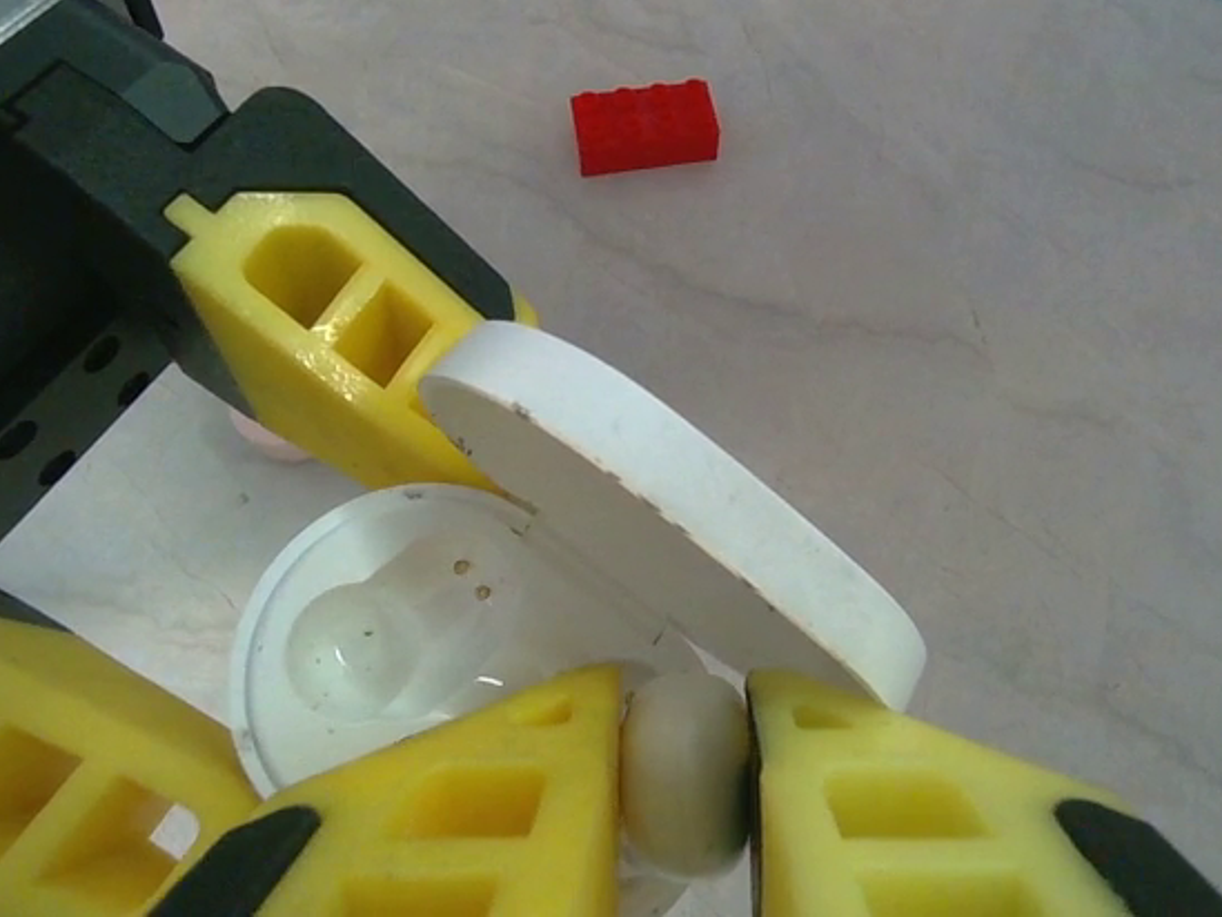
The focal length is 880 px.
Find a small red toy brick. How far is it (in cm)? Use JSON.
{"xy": [644, 127], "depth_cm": 38.8}
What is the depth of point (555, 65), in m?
0.43
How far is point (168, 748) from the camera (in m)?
0.09
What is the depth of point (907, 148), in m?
0.41
